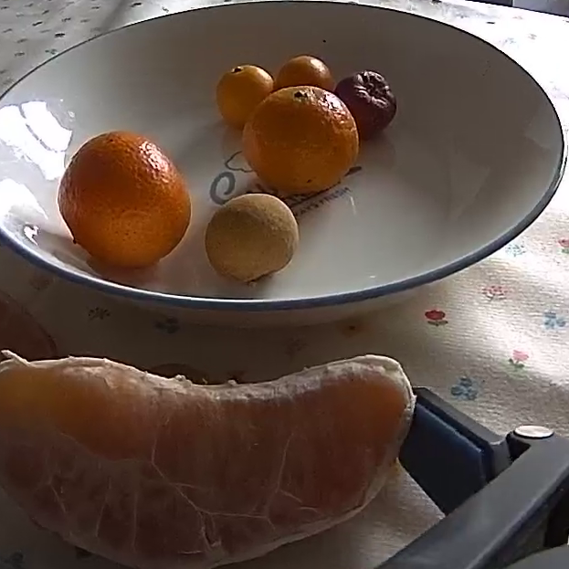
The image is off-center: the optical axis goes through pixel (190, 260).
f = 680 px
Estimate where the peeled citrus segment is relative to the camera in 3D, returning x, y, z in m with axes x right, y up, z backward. (0.000, -0.041, -0.109)
